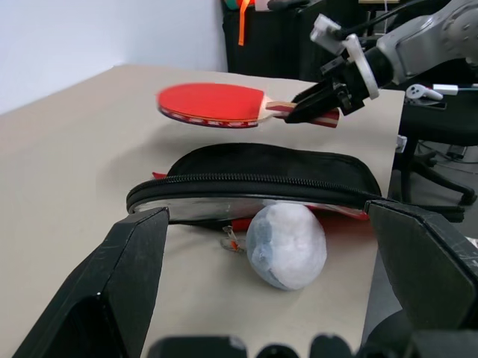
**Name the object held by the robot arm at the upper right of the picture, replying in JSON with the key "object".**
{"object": "table tennis paddle"}

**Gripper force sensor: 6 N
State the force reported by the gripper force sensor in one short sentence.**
The gripper force sensor reads 6 N.

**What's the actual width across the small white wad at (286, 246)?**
68 mm

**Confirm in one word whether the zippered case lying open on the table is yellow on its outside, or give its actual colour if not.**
Black

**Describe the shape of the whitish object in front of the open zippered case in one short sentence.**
It is roughly round, like a ball.

